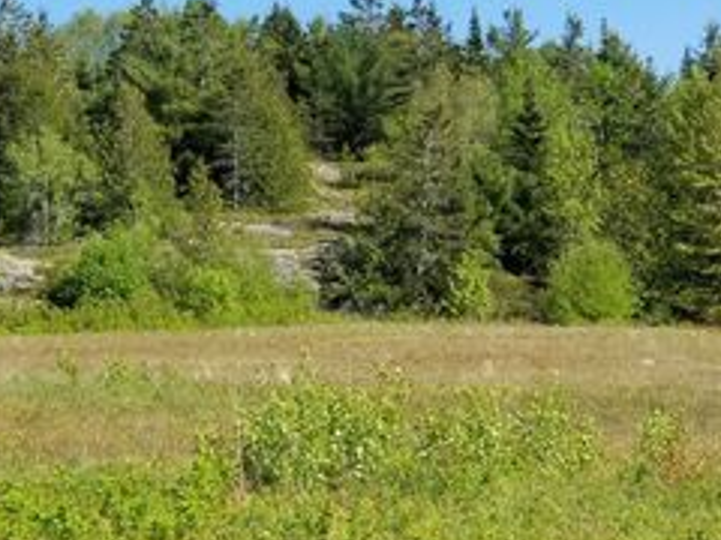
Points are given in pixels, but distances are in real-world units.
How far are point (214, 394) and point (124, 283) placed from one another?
43.7 meters

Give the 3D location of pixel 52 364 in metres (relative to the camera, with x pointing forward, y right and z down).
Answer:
(40.41, -7.24, 2.24)

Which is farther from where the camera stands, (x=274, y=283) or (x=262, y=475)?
(x=274, y=283)

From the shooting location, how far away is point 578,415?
96.3ft

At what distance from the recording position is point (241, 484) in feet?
58.8

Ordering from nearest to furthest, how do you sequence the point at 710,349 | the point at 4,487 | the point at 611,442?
the point at 4,487, the point at 611,442, the point at 710,349

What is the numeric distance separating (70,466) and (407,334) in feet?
117

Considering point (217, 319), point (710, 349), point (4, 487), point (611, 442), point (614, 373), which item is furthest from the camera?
point (217, 319)

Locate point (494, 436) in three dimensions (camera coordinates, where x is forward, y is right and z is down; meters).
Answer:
(19.55, 1.46, 1.85)

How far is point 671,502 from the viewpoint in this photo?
17.5m

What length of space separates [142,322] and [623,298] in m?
20.1

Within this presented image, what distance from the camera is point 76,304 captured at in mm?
73994

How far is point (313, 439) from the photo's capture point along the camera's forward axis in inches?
733

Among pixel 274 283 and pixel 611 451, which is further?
pixel 274 283

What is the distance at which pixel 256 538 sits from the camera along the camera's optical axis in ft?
47.2

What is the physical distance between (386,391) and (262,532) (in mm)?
9811

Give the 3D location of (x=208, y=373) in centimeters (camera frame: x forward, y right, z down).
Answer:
(3696, -325, 221)

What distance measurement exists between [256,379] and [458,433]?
16248 mm

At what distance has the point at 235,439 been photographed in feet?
65.7

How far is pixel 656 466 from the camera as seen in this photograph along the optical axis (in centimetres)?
1987

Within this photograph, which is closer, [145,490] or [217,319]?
[145,490]

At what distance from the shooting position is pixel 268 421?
62.0 feet

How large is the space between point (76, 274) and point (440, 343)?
29.4m
